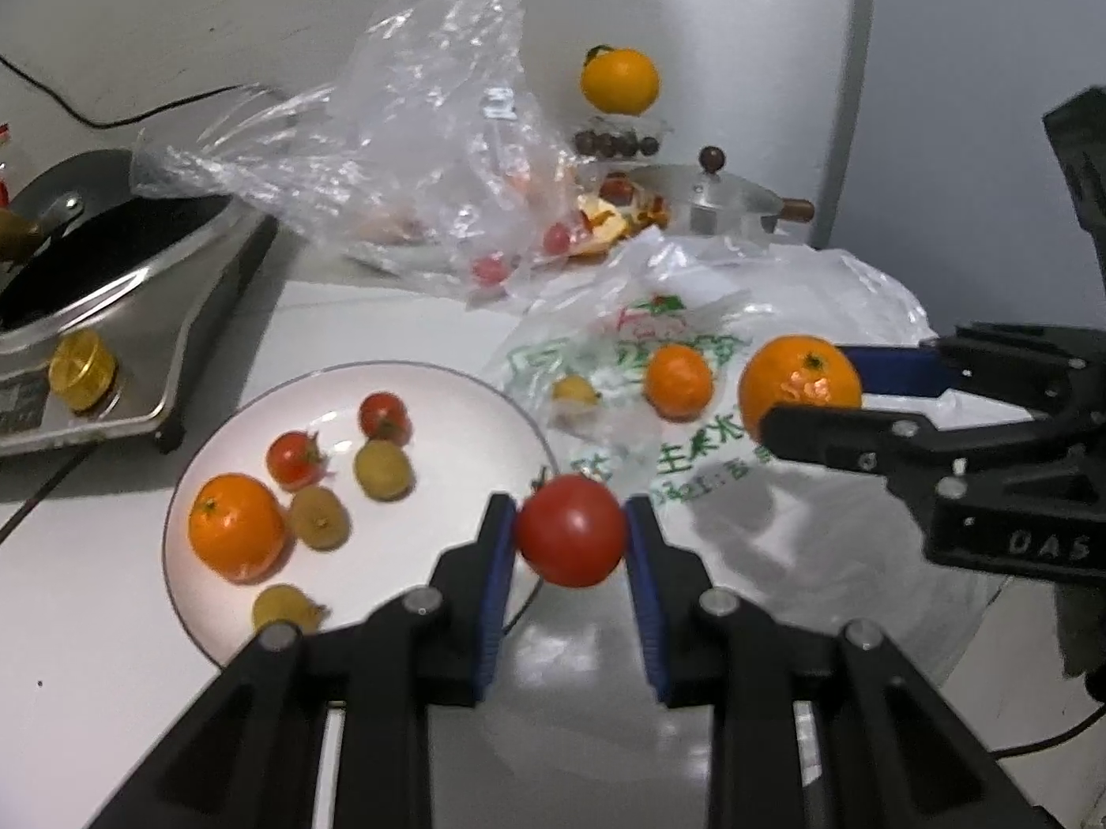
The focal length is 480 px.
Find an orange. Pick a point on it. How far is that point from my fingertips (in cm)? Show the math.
Where the fingertips would meet: pixel (564, 515), depth ~ 13.1 cm
Orange: pixel (676, 380), depth ~ 25.7 cm
Forward = object depth - fingertip depth = 25.7 - 13.1 = 12.6 cm
Right of the fingertips ~ 6.0 cm
Down from the fingertips ~ -3.9 cm
Total distance = sqrt(forward**2 + right**2 + down**2) = sqrt(12.6**2 + 6.0**2 + (-3.9)**2) = 14.5 cm
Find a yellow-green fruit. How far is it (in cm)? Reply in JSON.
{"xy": [381, 470], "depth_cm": 19.5}
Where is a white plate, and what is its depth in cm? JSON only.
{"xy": [474, 444], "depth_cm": 22.8}
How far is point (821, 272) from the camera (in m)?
0.296
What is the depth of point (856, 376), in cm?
14.4
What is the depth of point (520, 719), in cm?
14.0
